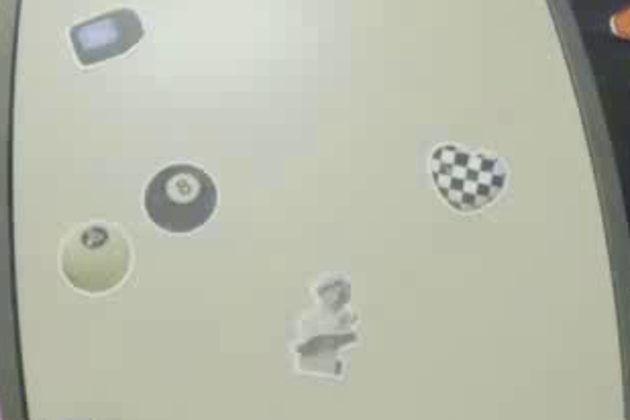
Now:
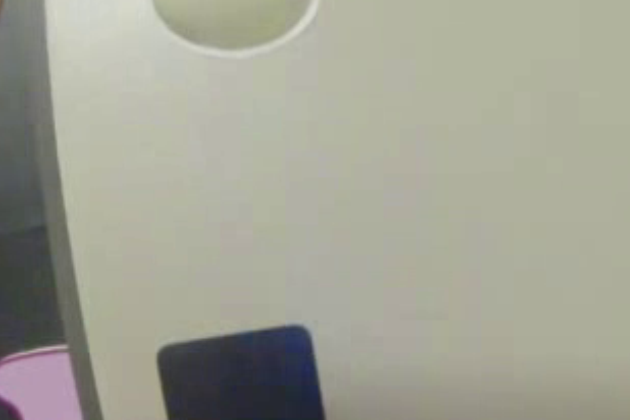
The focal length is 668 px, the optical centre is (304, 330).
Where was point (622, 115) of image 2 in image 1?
[277, 326]
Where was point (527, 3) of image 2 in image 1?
[239, 260]
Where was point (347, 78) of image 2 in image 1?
[137, 306]
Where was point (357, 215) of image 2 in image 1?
[134, 373]
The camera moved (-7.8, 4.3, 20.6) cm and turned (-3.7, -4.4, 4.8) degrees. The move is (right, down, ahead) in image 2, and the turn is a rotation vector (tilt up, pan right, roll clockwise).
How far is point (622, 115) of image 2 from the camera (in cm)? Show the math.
In image 1: (277, 326)
Lens distortion: too large to triangulate
Estimated depth ≈ 16.7 cm
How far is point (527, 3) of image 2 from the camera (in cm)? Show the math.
In image 1: (239, 260)
Lens distortion: too large to triangulate
Estimated depth ≈ 16.7 cm
